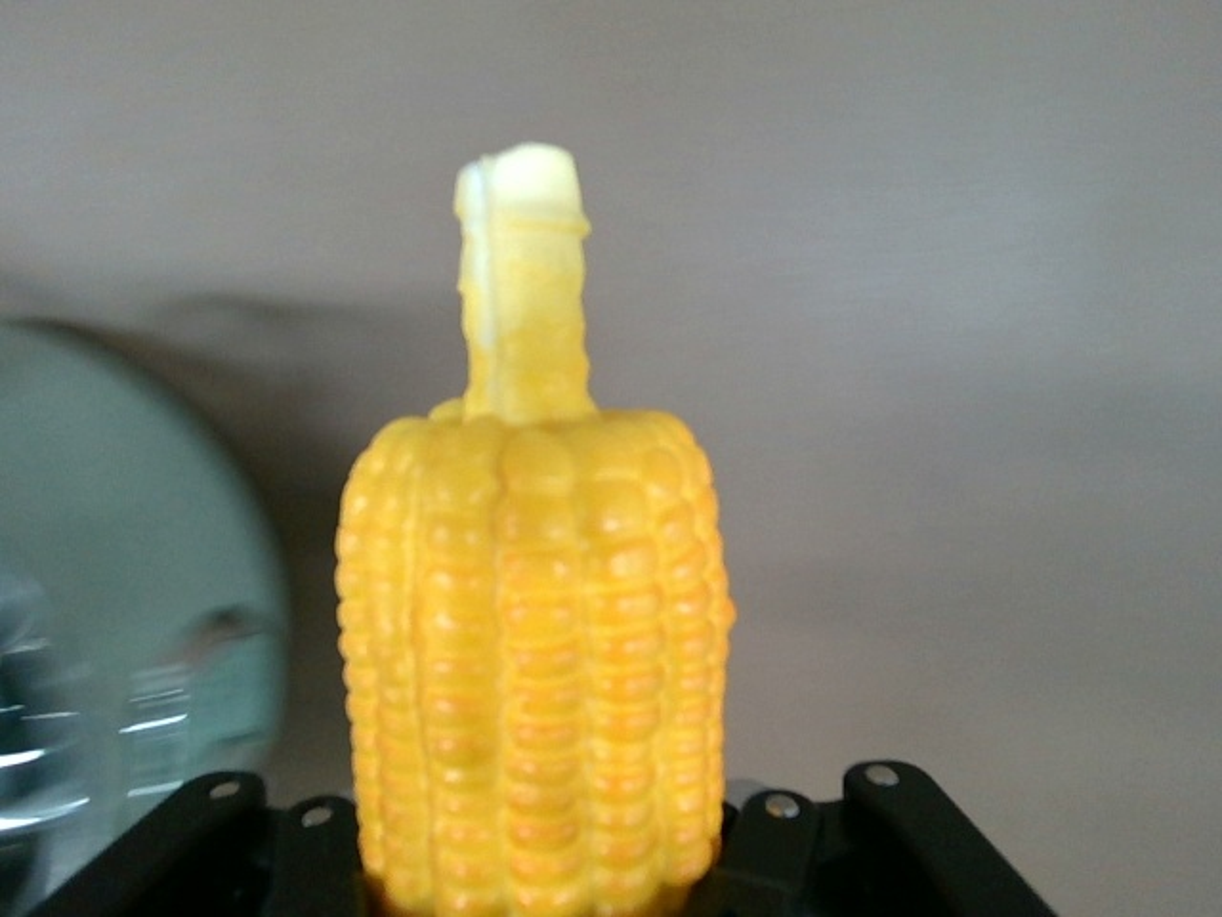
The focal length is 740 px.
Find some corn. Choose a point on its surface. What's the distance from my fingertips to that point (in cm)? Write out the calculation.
Where the fingertips would meet: pixel (567, 730), depth ≈ 16.4 cm
Corn: pixel (537, 612), depth ≈ 8.3 cm
Ahead = object depth - fingertip depth = 8.3 - 16.4 = -8.1 cm
Right of the fingertips ≈ 0.2 cm
Down from the fingertips ≈ -4.3 cm
Straight-line distance = √(ahead² + right² + down²) = √((-8.1)² + 0.2² + (-4.3)²) = 9.2 cm
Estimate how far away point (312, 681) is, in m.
0.351
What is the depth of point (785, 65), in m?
0.290
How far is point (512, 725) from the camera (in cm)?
8.5
